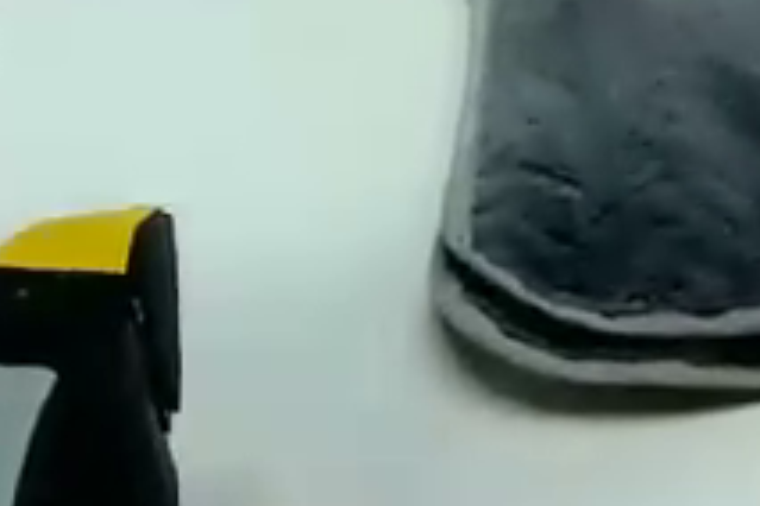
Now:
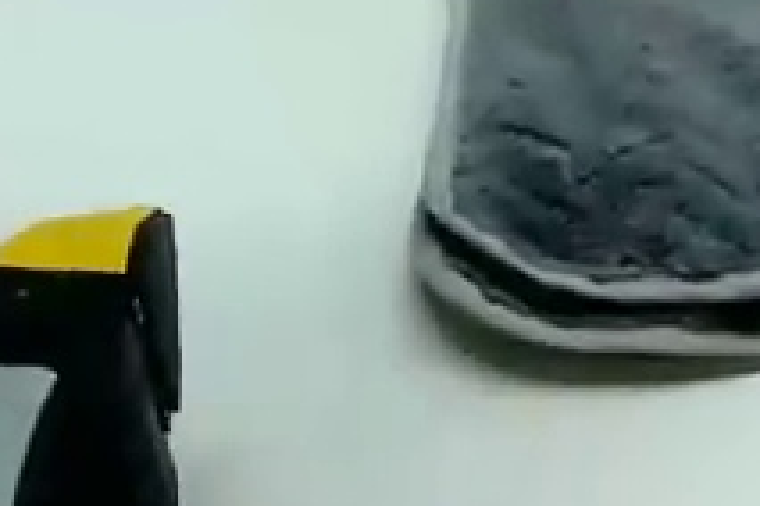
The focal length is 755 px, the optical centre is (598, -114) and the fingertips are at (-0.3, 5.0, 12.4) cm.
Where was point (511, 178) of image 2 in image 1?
[525, 215]
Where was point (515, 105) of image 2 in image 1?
[531, 142]
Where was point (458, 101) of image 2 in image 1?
[475, 136]
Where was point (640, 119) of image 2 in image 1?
[651, 155]
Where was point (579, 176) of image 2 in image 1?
[591, 215]
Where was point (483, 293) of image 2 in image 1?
[499, 328]
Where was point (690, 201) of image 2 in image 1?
[698, 238]
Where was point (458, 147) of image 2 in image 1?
[475, 183]
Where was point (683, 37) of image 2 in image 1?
[696, 69]
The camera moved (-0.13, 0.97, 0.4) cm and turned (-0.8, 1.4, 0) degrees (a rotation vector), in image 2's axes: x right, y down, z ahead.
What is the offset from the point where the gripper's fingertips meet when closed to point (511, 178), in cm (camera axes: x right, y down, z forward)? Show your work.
Same point in image 1: (525, 215)
Lens distortion: too large to triangulate
Depth: about 19.0 cm
Right of the camera: about -2.3 cm
Down from the camera: about 7.8 cm
From the fingertips = (right, down, depth) - fingertips = (-2.3, 7.8, 19.0) - (-0.3, 5.0, 12.4) = (-2.0, 2.8, 6.6) cm
Is that point where the fingertips would close? no
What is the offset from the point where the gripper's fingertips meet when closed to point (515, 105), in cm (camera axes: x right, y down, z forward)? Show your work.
Same point in image 1: (531, 142)
Lens distortion: too large to triangulate
Depth: about 22.2 cm
Right of the camera: about -2.5 cm
Down from the camera: about 6.7 cm
From the fingertips = (right, down, depth) - fingertips = (-2.5, 6.7, 22.2) - (-0.3, 5.0, 12.4) = (-2.2, 1.7, 9.8) cm
Is that point where the fingertips would close? no
